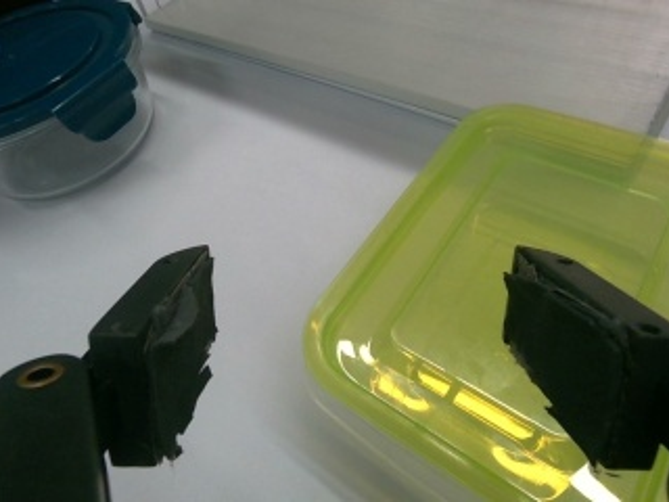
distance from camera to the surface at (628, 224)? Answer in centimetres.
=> About 21.7 cm.
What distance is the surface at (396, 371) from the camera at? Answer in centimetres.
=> Roughly 19.0 cm.
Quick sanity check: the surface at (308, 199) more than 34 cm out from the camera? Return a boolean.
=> false
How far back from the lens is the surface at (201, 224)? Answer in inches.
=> Roughly 10.1 in from the viewpoint.
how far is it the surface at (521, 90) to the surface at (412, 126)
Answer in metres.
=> Approximately 0.064 m.
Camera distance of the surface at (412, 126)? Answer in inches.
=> Roughly 11.0 in.
